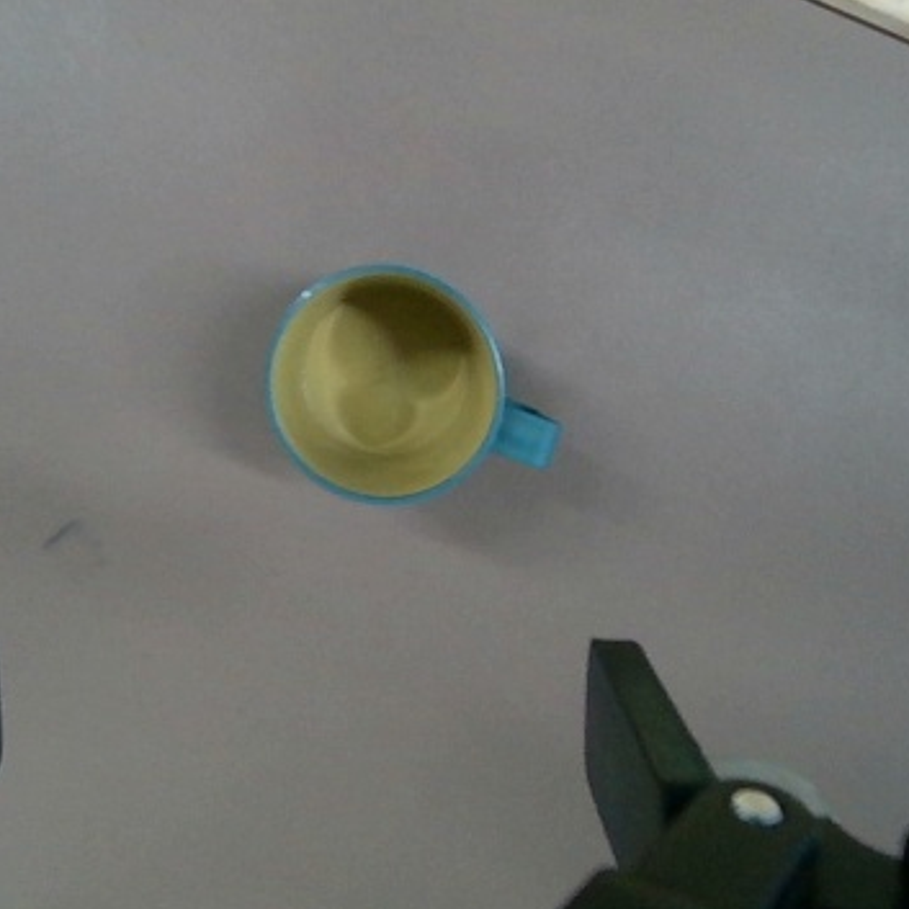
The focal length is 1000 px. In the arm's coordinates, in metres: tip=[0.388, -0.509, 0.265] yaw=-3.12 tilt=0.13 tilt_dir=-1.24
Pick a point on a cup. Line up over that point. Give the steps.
Cup: at (387, 382)
Going straight down, the gripper lands at: (358, 482)
Gap right in the image ≈ 0.013 m
Gap up in the image ≈ 0.044 m
Image right, in the arm's axes = (cos(yaw), sin(yaw)) = (cos(-3.12), sin(-3.12)) = (-1.000, -0.022)
Image up, in the arm's axes = (-sin(yaw), cos(yaw)) = (0.022, -1.000)
Move = gap right × image right + gap up × image up = 0.013 × (-1.000, -0.022) + 0.044 × (0.022, -1.000) = (-0.012, -0.044) m
Goal = tip + move = (0.388, -0.509) + (-0.012, -0.044) = (0.376, -0.553) m
Length of the move = √((-0.012)² + (-0.044)²) = 0.046 m
Lined up before the move (within 0.02 m)? 0.046 ≥ 0.02, so no
